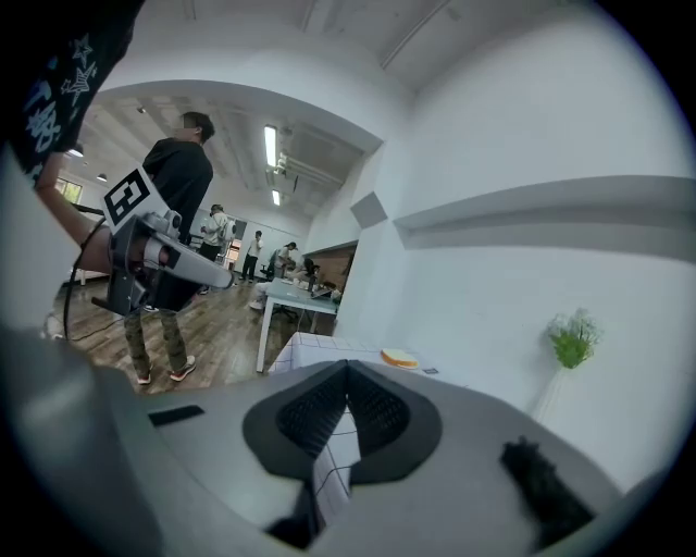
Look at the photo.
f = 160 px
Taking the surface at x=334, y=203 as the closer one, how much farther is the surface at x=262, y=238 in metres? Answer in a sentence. The gap is 2.02m.
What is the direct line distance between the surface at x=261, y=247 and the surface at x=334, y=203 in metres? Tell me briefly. 3.05m
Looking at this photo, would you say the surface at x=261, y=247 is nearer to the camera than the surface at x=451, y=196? no
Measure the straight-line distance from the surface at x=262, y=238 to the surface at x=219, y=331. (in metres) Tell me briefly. About 4.36m apart.
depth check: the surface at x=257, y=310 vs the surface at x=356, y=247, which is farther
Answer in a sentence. It would be the surface at x=257, y=310.
